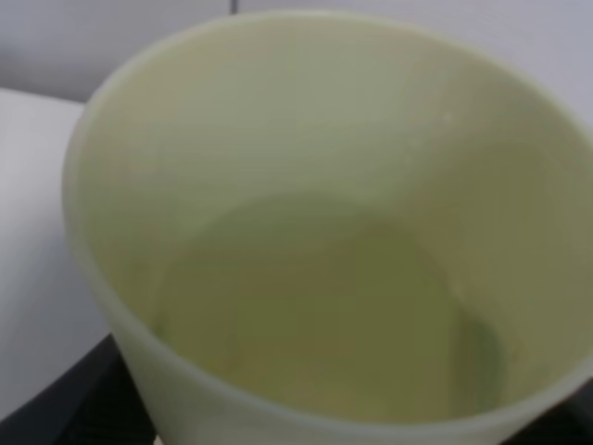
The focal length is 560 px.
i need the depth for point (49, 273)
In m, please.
0.365
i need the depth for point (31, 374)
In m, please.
0.328
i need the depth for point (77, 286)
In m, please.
0.360
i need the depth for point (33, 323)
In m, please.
0.345
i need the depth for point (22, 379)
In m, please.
0.325
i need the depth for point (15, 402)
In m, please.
0.315
